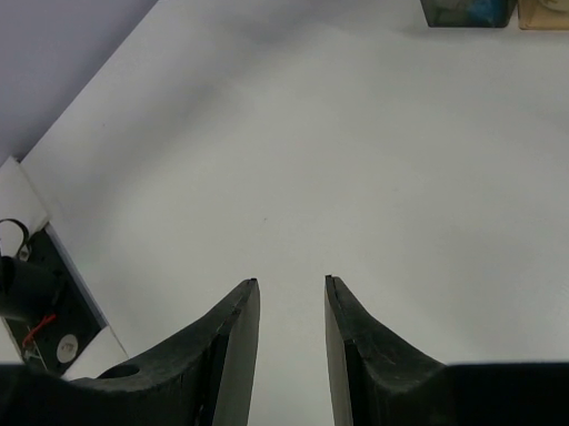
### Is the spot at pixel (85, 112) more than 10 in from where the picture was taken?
yes

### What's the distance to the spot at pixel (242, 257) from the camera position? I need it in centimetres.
Close to 41.1 cm.

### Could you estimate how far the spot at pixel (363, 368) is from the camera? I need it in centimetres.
7.2 cm, roughly.

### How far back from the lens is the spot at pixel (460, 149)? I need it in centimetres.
Roughly 35.1 cm from the viewpoint.

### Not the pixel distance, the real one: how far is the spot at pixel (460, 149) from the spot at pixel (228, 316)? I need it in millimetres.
Estimated: 301 mm.

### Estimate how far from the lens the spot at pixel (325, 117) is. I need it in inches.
Its depth is about 17.1 in.

